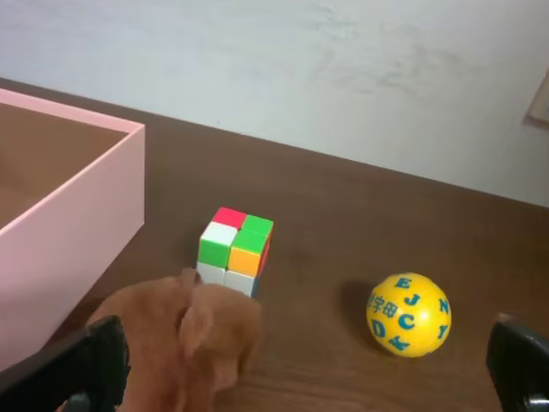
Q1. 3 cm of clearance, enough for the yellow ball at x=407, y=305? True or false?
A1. False.

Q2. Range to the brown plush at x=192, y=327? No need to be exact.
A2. 21 cm.

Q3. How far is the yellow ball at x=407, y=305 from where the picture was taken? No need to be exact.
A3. 28 cm.

